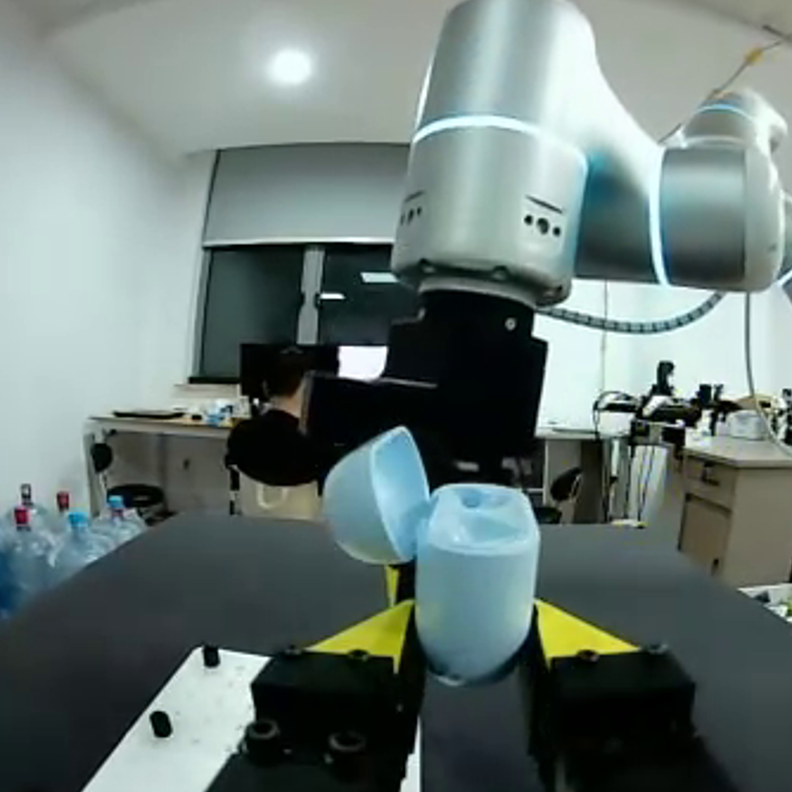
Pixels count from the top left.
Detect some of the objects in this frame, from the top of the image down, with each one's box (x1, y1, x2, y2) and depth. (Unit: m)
- plastic water bottle: [95, 496, 145, 545]; 1.427 m
- plastic water bottle: [52, 510, 114, 583]; 1.221 m

